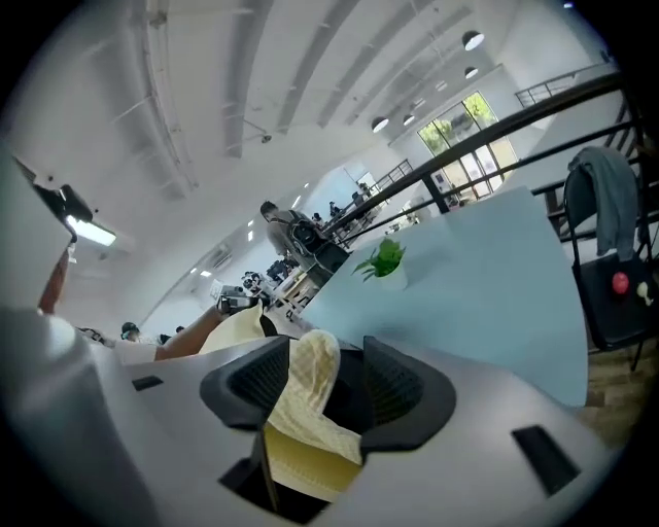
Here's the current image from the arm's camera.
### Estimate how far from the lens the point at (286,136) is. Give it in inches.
139.9 inches

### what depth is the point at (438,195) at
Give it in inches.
33.0 inches

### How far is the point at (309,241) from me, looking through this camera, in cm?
144.1 centimetres

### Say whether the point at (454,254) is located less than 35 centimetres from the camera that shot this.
no

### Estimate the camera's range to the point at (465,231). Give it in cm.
51.0 centimetres

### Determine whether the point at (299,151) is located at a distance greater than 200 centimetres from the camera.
yes

